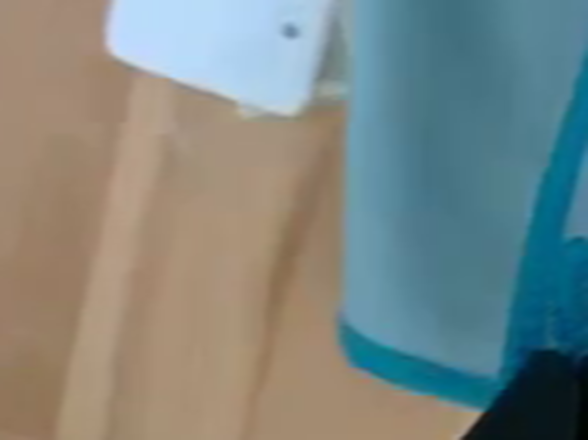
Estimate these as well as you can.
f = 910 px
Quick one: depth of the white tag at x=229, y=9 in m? Around 0.205 meters.
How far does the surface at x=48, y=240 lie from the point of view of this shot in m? Around 0.230 meters.
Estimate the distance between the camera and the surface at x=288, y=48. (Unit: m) Around 0.202 meters.
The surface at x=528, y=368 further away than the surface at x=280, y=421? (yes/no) No.
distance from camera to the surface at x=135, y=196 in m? Around 0.221 meters.
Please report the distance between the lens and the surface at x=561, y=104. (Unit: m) Around 0.183 meters.
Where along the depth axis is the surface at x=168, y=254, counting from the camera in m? Around 0.221 meters.
